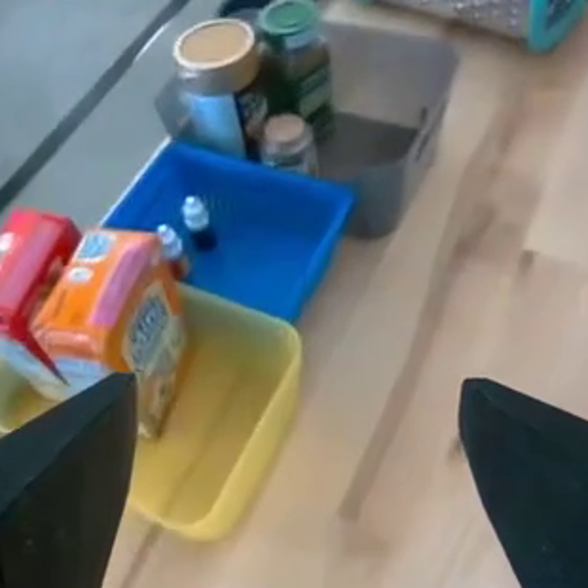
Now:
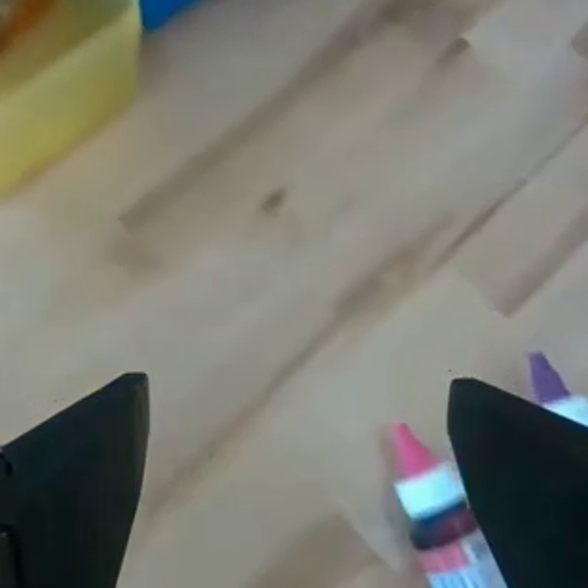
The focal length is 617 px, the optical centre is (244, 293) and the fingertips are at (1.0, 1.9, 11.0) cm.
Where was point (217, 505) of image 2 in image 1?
out of view
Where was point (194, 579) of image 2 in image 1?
out of view
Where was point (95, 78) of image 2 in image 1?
[281, 410]
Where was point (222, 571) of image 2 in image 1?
out of view
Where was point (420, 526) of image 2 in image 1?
out of view
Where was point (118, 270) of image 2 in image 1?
[356, 564]
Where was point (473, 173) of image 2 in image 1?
out of view
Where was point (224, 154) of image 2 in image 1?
[395, 424]
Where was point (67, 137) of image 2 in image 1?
[265, 464]
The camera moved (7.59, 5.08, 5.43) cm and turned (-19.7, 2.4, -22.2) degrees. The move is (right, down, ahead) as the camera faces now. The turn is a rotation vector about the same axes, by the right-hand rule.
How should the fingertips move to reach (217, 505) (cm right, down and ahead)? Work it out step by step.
Same point in image 1: out of view, so can't triangulate
Depth ~ 28.4 cm
Right of the camera = (x - centre x) * depth / focal length = (217 - 244) * 28.4 / 617 = -1.2 cm
Down from the camera = (y - centre y) * depth / focal length = (505 - 293) * 28.4 / 617 = 9.8 cm
Offset = (right, down, depth) - fingertips = (-1.2, 9.8, 28.4) - (1.0, 1.9, 11.0) = (-2.2, 7.9, 17.4) cm
Would closing now pinch that exact spot? no
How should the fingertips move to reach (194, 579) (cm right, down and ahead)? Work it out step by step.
Same point in image 1: out of view, so can't triangulate
Depth ~ 27.5 cm
Right of the camera = (x - centre x) * depth / focal length = (194 - 244) * 27.5 / 617 = -2.2 cm
Down from the camera = (y - centre y) * depth / focal length = (579 - 293) * 27.5 / 617 = 12.7 cm
Offset = (right, down, depth) - fingertips = (-2.2, 12.7, 27.5) - (1.0, 1.9, 11.0) = (-3.2, 10.8, 16.5) cm
Would closing now pinch that exact spot? no
